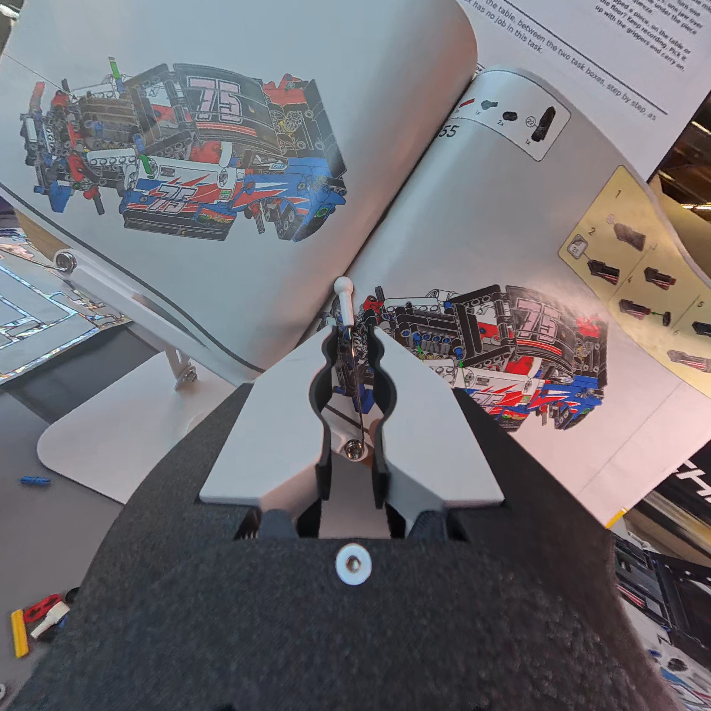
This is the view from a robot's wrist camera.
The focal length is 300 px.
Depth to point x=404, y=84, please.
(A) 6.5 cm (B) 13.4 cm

B

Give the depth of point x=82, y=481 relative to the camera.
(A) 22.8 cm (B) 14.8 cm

A

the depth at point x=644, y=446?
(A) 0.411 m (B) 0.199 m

B

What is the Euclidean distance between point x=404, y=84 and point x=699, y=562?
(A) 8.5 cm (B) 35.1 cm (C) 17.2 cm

B

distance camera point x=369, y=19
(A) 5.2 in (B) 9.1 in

A

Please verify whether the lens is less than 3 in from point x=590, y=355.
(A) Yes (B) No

B

